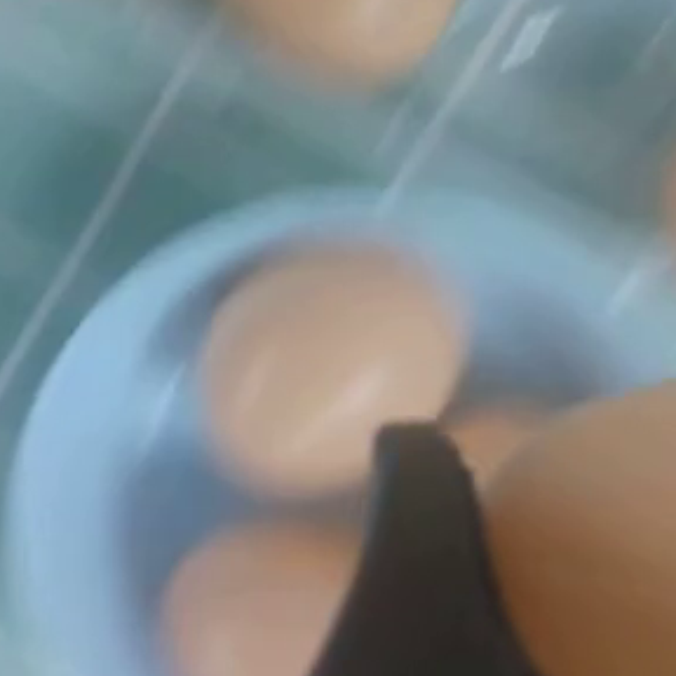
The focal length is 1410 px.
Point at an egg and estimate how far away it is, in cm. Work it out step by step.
Position in the image: (339, 341)
Edges: (216, 456), (426, 271)
Span in the image = sqrt((426 - 216)^2 + (456 - 271)^2) = 280 px
Actual span ≈ 4.9 cm
Distance from the camera = focal length * actual span / span in the image = 1410 * 4.9 / 280 = 24.7 cm
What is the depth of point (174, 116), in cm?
28.0
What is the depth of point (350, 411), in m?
0.24
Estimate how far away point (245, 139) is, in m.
0.28
